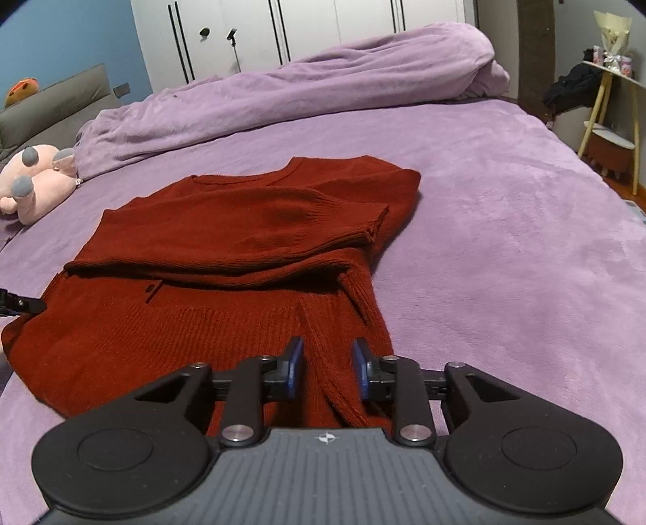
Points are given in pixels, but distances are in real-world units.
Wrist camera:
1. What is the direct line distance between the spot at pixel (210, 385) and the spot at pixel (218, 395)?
Somewhere around 6 millimeters.
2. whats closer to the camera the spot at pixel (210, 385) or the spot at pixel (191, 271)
The spot at pixel (210, 385) is the nearer one.
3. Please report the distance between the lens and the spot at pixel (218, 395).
87 millimeters.
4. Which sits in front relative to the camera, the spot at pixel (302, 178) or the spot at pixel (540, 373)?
The spot at pixel (540, 373) is closer.
